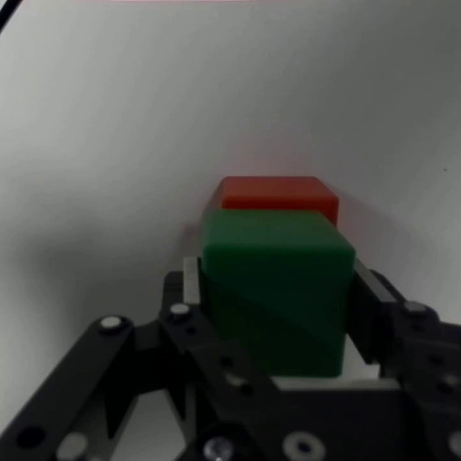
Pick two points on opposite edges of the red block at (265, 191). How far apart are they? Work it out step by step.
True size ≈ 5.5 cm
Edge pixels: (221, 185), (338, 203)
Apparent size = √((338 - 221)² + (203 - 185)²) = 118 px
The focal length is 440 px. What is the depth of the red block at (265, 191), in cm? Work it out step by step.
Depth = focal length · true size / apparent size = 440 · 5.5 / 118 = 20.5 cm
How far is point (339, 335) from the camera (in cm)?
15.2
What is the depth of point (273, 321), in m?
0.152
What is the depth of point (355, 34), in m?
0.209
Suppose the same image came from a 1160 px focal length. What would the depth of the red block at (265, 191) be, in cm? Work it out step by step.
Depth = focal length · true size / apparent size = 1160 · 5.5 / 118 = 54.1 cm
